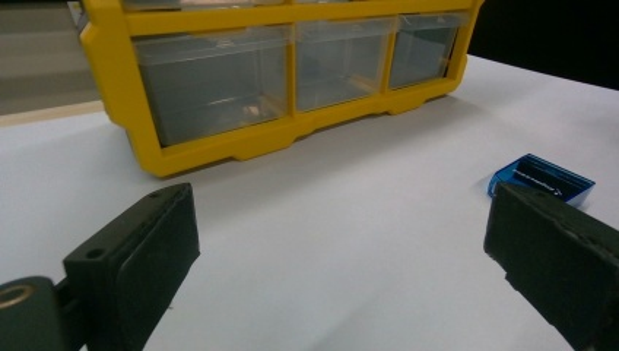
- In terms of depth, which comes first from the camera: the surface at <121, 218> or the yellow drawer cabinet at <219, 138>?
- the surface at <121, 218>
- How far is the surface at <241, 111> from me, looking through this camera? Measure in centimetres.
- ~27.3 cm
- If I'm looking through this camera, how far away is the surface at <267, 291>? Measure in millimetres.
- ~176 mm
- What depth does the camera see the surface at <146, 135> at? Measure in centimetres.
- ~22.2 cm
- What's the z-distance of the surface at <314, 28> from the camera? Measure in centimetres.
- ~26.2 cm
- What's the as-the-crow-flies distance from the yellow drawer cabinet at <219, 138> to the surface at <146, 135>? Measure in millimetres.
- ~59 mm
